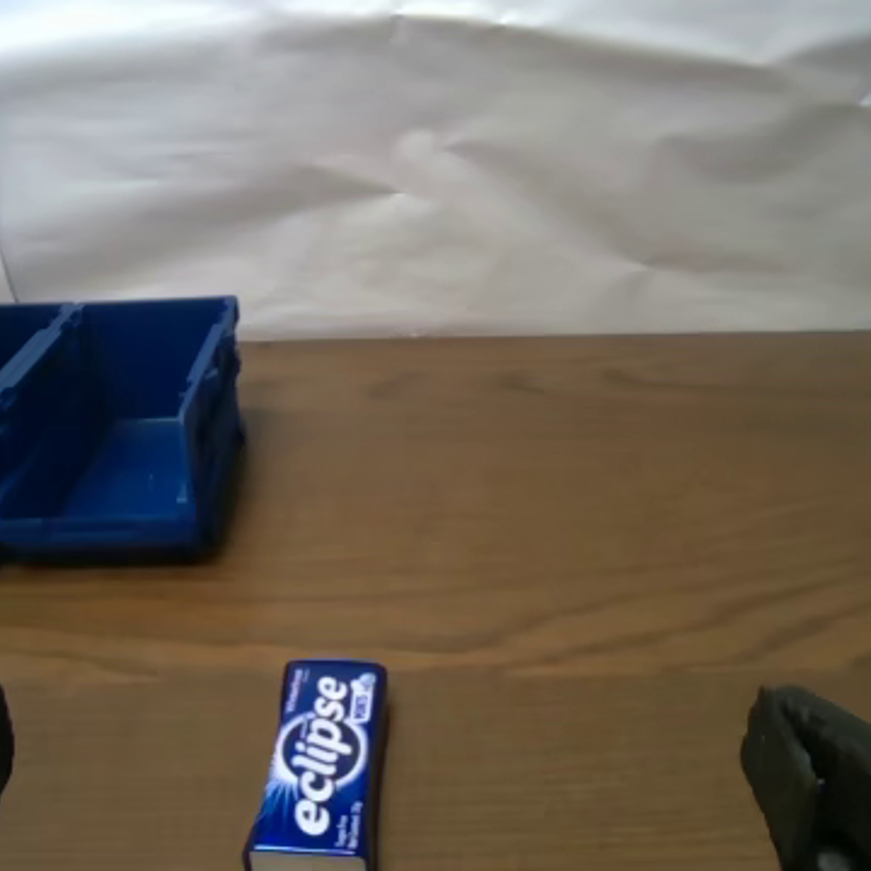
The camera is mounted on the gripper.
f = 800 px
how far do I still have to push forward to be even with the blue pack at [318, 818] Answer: About 9 cm
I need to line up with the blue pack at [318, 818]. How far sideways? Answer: 2 cm to the left
